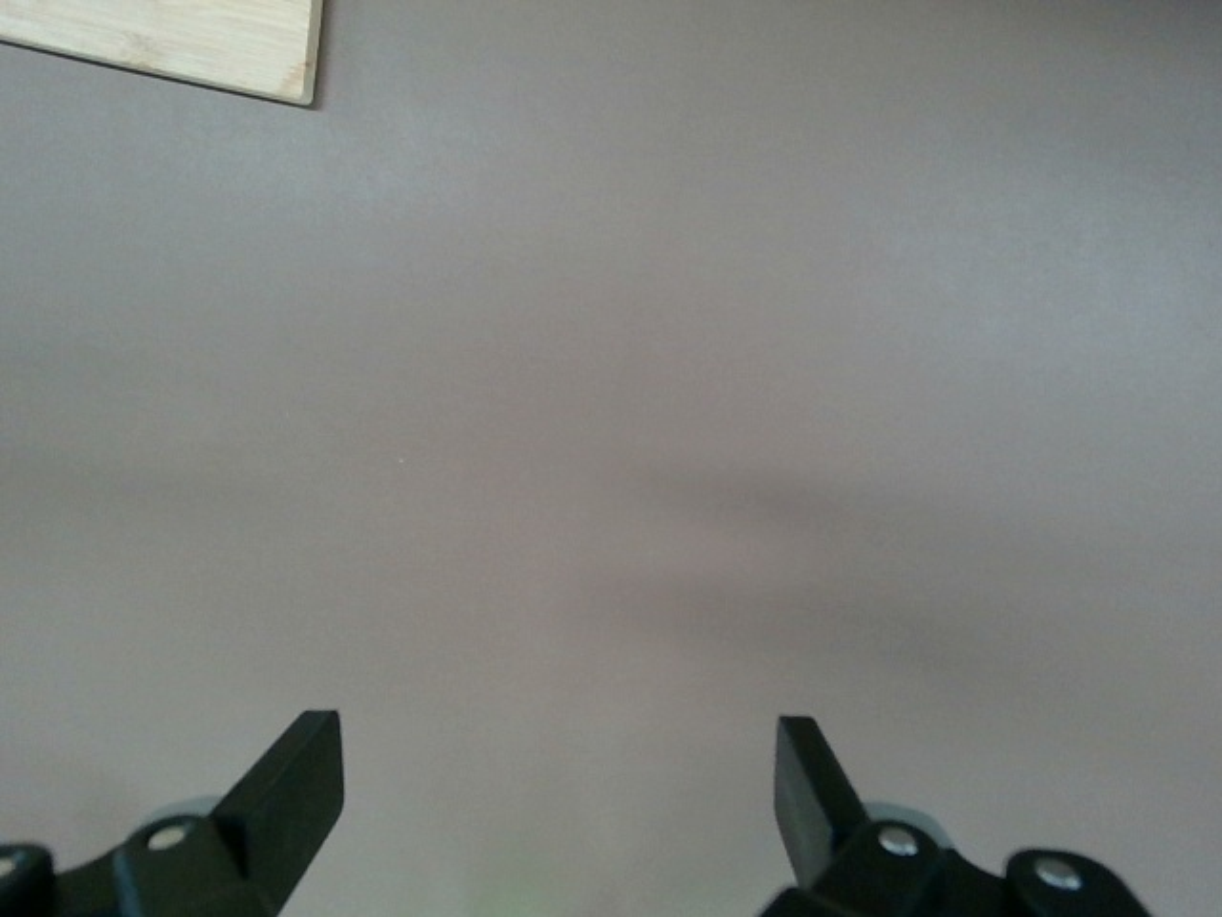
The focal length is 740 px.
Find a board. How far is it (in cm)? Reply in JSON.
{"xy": [243, 46], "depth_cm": 45.0}
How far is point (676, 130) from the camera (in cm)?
47.9
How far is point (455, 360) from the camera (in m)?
0.510
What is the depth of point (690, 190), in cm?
48.8
